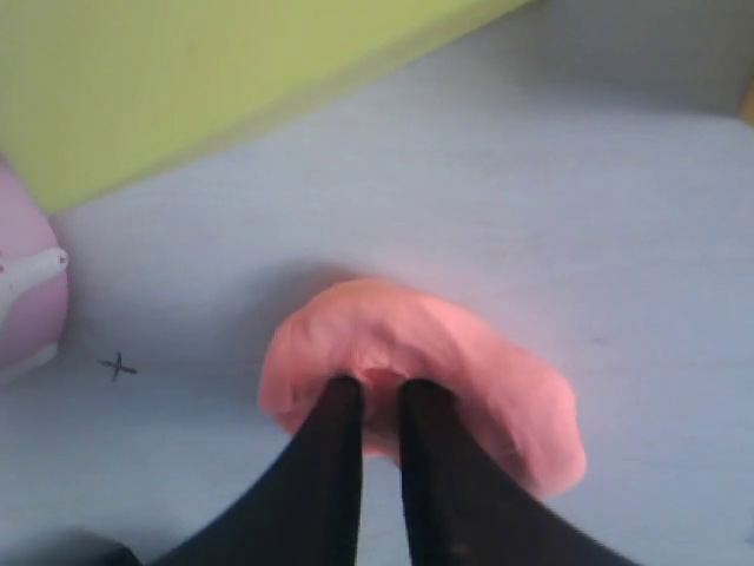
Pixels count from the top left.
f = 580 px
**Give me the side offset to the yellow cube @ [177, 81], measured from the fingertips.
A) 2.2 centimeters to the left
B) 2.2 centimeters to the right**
A) 2.2 centimeters to the left

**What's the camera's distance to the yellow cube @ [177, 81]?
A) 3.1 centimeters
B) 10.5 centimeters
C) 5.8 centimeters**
C) 5.8 centimeters

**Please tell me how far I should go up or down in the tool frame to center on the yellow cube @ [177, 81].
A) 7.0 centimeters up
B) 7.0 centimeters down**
A) 7.0 centimeters up

